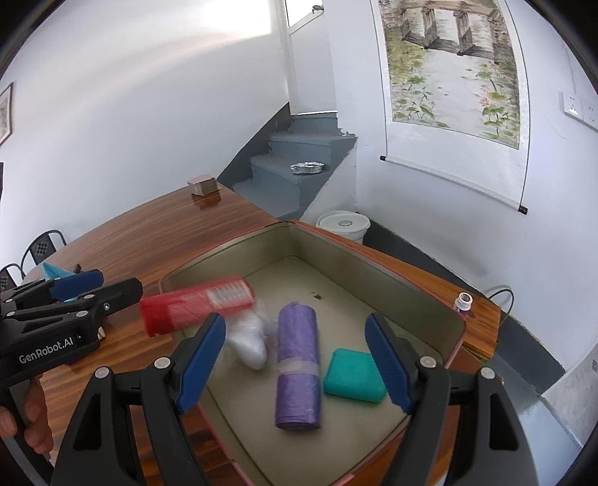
Distance (the spot at x=212, y=444, the pink tin at pixel x=411, y=292) (m) = 0.208
distance from camera to the pink tin at pixel x=411, y=292 (m) = 0.175
the small bottle at pixel x=464, y=300 camera depth (m) = 0.498
viewer distance to the red packet at pixel x=196, y=308 (m) = 0.154
the spot at x=444, y=327 distance from viewpoint (m) = 0.152
the spot at x=212, y=444 range from camera (m) = 0.128
camera range to the spot at x=271, y=184 (m) = 1.661
camera depth of the spot at x=297, y=326 (m) = 0.182
